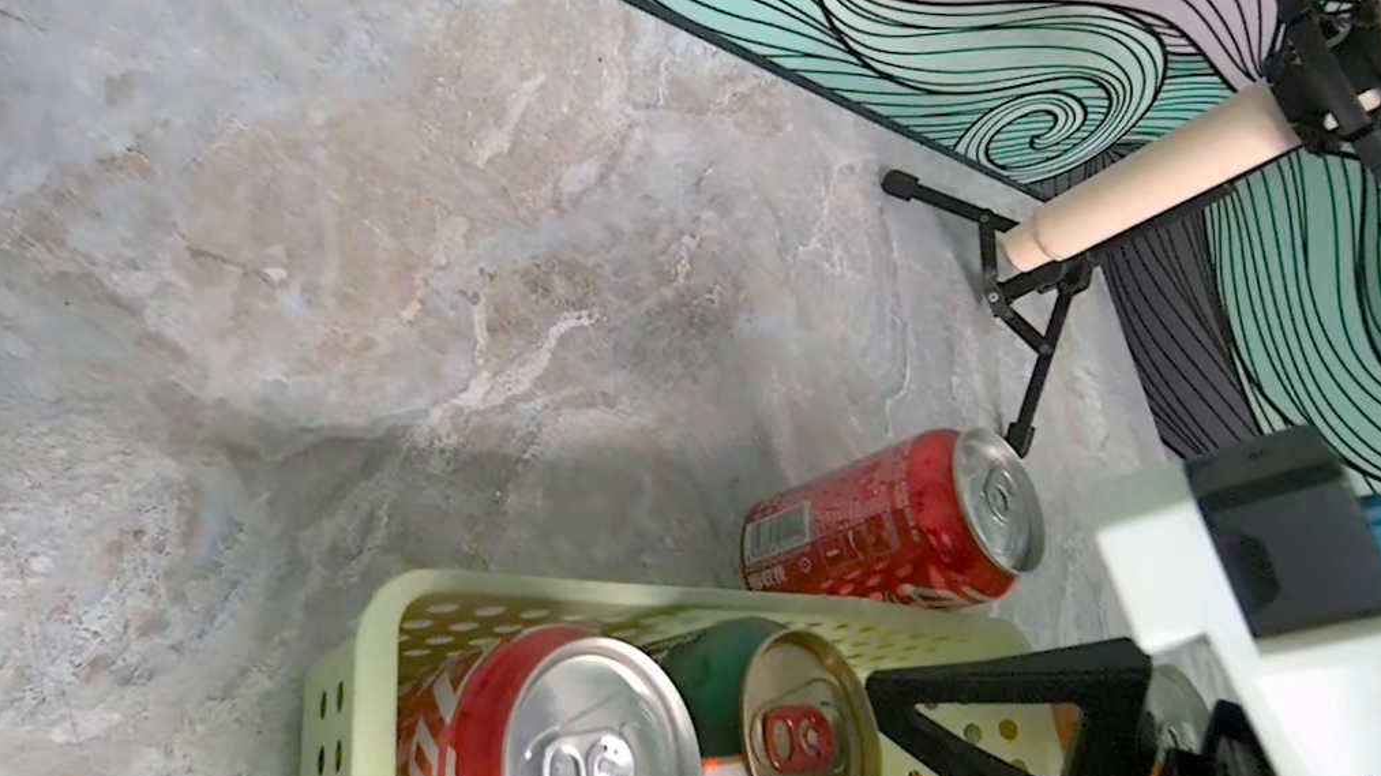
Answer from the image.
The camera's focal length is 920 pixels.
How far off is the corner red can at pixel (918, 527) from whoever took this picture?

About 0.341m from the camera.

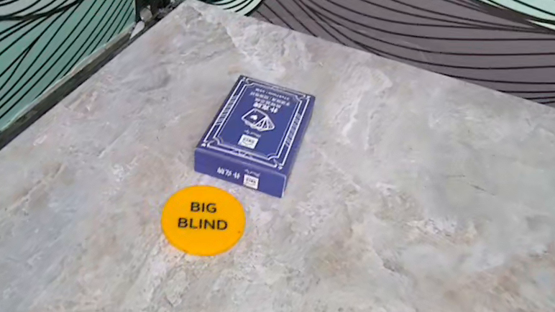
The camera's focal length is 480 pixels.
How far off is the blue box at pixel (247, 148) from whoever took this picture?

About 0.300m from the camera.

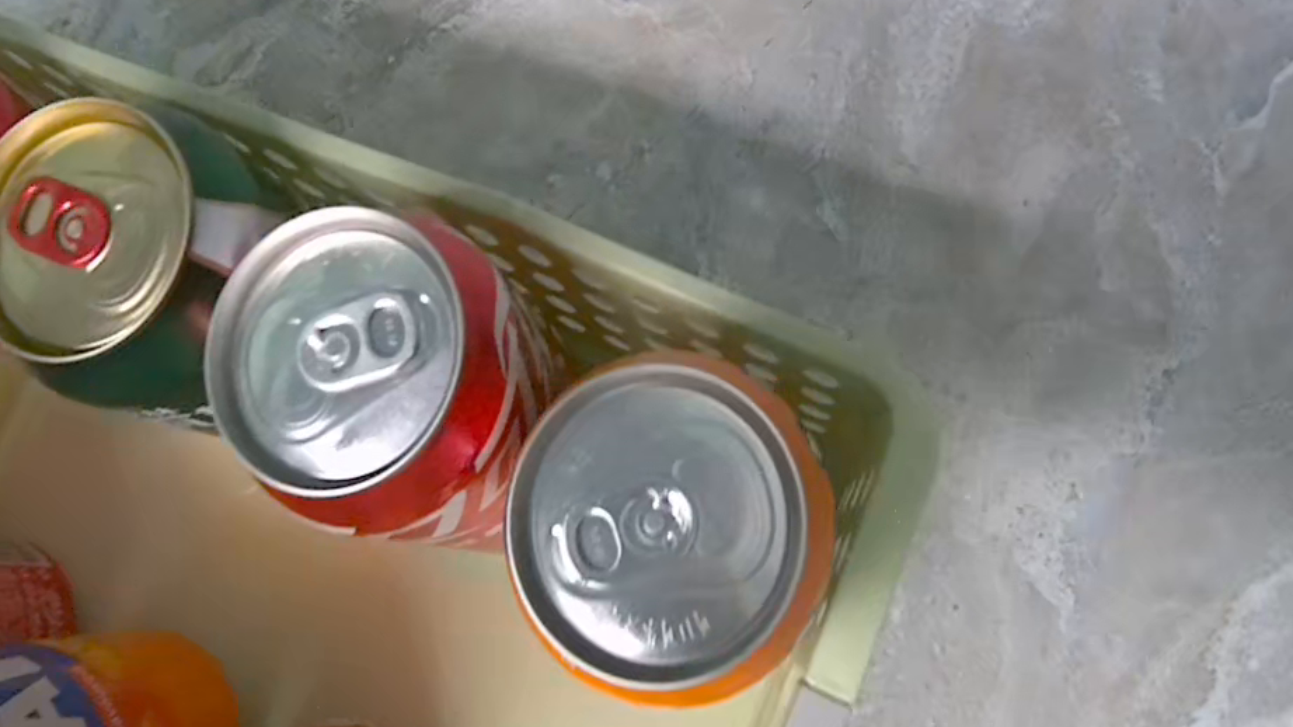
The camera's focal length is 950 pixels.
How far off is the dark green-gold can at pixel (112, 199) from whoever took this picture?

About 0.199m from the camera.

